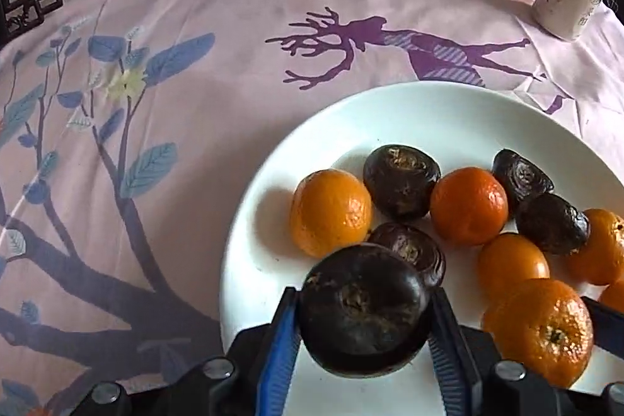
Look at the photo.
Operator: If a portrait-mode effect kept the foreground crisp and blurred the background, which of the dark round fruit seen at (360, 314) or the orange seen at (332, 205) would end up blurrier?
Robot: the orange
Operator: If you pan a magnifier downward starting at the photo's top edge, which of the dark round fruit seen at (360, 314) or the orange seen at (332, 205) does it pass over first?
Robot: the orange
